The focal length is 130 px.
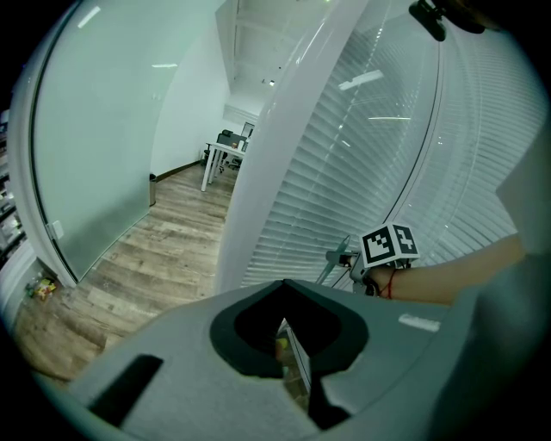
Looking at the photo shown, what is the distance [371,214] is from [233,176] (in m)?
3.75

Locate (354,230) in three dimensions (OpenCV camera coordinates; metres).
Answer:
(0.238, 0.039, 0.381)

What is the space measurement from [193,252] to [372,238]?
3.736 feet

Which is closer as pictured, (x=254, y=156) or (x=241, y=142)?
(x=254, y=156)

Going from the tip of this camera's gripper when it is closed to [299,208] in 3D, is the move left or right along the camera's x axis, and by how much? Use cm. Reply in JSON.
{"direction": "right", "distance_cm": 3.5}

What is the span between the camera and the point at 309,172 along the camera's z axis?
24.7 cm

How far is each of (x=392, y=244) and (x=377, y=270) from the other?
0.06 metres

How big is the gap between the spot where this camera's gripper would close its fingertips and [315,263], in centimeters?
33.0

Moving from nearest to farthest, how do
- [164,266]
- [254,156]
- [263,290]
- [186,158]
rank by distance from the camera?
1. [263,290]
2. [254,156]
3. [164,266]
4. [186,158]

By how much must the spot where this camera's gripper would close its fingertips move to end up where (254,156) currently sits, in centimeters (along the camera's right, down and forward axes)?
(-4.7, -14.9, 7.7)

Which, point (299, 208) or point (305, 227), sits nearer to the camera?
point (299, 208)

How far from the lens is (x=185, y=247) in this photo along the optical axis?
0.91 m

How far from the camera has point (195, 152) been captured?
263.0cm

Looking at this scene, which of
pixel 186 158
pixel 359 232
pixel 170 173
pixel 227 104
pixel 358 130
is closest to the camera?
pixel 358 130

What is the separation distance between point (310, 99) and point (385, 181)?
32.2 centimetres

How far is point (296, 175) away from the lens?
9.56 inches

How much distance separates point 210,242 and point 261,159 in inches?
44.76

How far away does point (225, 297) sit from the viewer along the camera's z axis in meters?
0.07

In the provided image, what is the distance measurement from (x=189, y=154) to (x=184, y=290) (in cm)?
294.5

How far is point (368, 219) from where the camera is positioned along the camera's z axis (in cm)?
37.5

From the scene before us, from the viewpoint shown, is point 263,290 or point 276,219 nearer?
point 263,290

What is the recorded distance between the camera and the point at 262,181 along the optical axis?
0.21 metres

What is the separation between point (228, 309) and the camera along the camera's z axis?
0.06 meters

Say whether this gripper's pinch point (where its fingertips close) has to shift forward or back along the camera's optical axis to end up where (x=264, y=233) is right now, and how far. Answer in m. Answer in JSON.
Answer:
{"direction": "forward", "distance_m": 0.180}

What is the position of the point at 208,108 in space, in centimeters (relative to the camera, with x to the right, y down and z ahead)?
(-166.6, -258.0, 229.9)

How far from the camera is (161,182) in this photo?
1.56 metres

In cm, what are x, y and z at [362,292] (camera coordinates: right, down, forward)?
(15.7, 14.0, 20.2)
